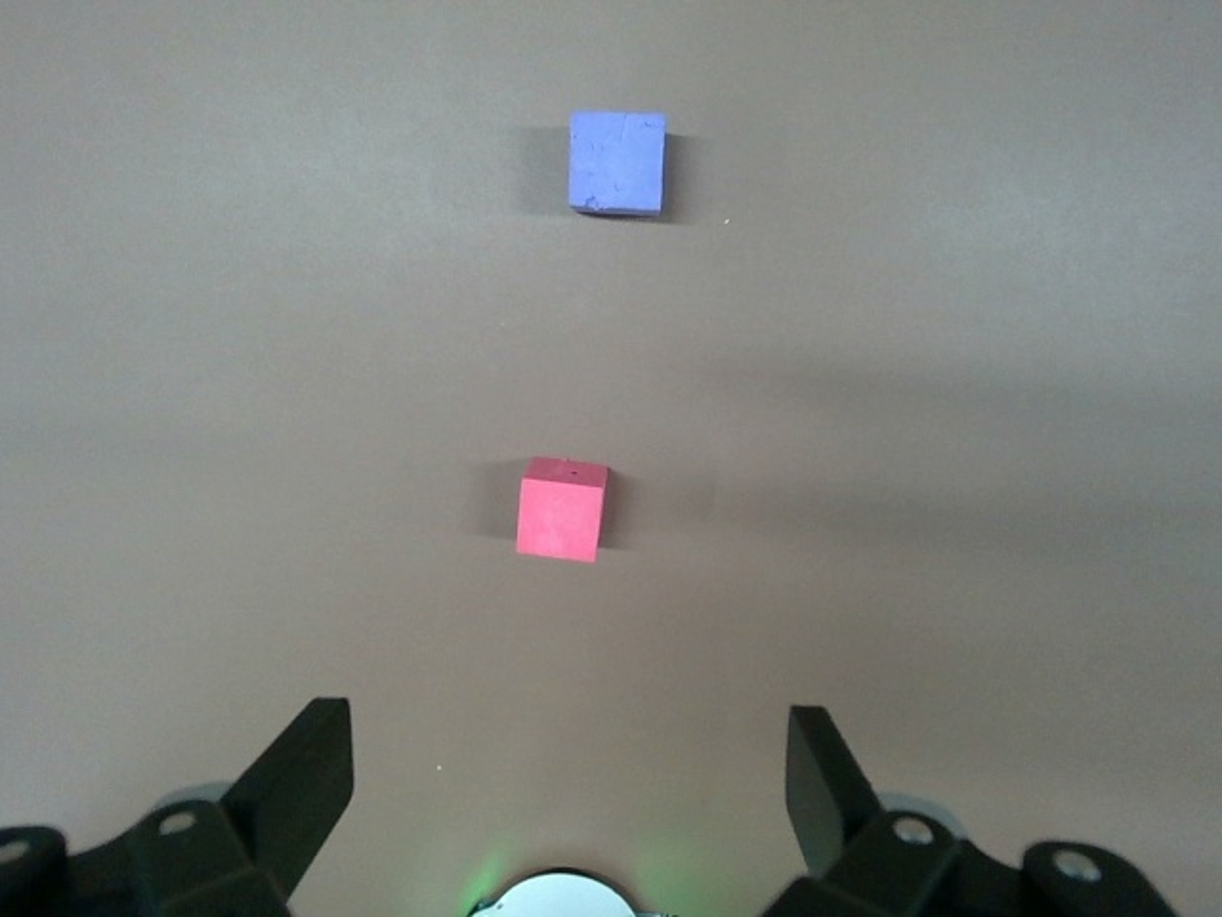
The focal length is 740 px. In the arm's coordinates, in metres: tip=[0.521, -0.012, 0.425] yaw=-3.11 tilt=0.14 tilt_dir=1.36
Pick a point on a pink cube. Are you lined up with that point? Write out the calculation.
Pink cube: pixel (562, 491)
Going straight down, the gripper lands at: (621, 424)
Offset right in the image: about -0.042 m
Offset up in the image: about -0.040 m
Image right, in the arm's axes = (cos(yaw), sin(yaw)) = (cos(-3.11), sin(-3.11)) = (-1.000, -0.032)
Image up, in the arm's axes = (-sin(yaw), cos(yaw)) = (0.032, -1.000)
Move = offset right * image right + offset up * image up = -0.042 * (-1.000, -0.032) + (-0.040) * (0.032, -1.000) = (0.041, 0.041) m
Goal = tip + move = (0.521, -0.012) + (0.041, 0.041) = (0.562, 0.029) m
Length of the move = sqrt(0.041^2 + 0.041^2) = 0.058 m
Lined up (within 0.02 m)? 0.058 >= 0.02, so no
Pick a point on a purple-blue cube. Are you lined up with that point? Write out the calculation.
Purple-blue cube: pixel (617, 148)
Going straight down, the gripper lands at: (621, 424)
Offset right in the image: about 0.002 m
Offset up in the image: about 0.192 m
Image right, in the arm's axes = (cos(yaw), sin(yaw)) = (cos(-3.11), sin(-3.11)) = (-1.000, -0.032)
Image up, in the arm's axes = (-sin(yaw), cos(yaw)) = (0.032, -1.000)
Move = offset right * image right + offset up * image up = 0.002 * (-1.000, -0.032) + 0.192 * (0.032, -1.000) = (0.004, -0.192) m
Goal = tip + move = (0.521, -0.012) + (0.004, -0.192) = (0.525, -0.204) m
Length of the move = sqrt(0.004^2 + (-0.192)^2) = 0.192 m
Lined up (within 0.02 m)? 0.192 >= 0.02, so no
